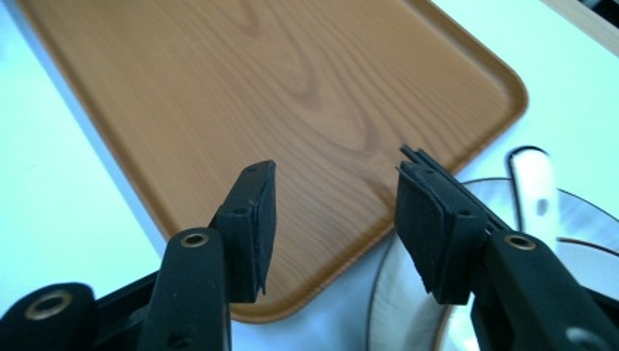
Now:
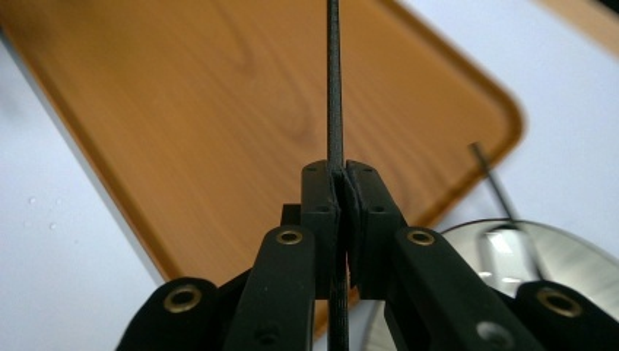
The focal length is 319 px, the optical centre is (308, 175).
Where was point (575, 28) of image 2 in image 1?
[570, 20]
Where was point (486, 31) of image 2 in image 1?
[487, 15]
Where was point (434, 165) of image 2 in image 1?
[439, 132]
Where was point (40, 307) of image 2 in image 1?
[12, 251]
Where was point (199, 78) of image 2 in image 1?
[201, 35]
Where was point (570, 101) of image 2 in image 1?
[568, 84]
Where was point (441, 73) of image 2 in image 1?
[444, 49]
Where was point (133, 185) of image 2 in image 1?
[126, 132]
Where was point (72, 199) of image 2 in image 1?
[57, 142]
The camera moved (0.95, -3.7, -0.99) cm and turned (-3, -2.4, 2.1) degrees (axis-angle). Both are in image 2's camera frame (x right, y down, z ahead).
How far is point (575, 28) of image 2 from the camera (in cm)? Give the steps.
Match in image 1: (570, 20)
Lens distortion: small
With the camera's turn undone = (570, 20) rotated by (3, 2.4, -2.1) degrees = (595, -18)
Shift in y = -18 - 28 = -46 px
Pixels from centre = -18 - 175 = -193 px
Depth = (focal length * move down - pixels from centre * move ahead) / shift = (319 * (-3.7) - (-193) * (-0.99)) / (-46) = (-1180.3 - 191.07) / (-46) = -1371.37 / (-46) = 29.8 cm
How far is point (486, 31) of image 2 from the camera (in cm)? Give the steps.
Match in image 1: (487, 15)
Lens distortion: small
With the camera's turn undone = (487, 15) rotated by (3, 2.4, -2.1) degrees = (504, -18)
Shift in y = -18 - 31 = -49 px
Pixels from centre = -18 - 175 = -193 px
Depth = (focal length * move down - pixels from centre * move ahead) / shift = (319 * (-3.7) - (-193) * (-0.99)) / (-49) = (-1180.3 - 191.07) / (-49) = -1371.37 / (-49) = 28.0 cm
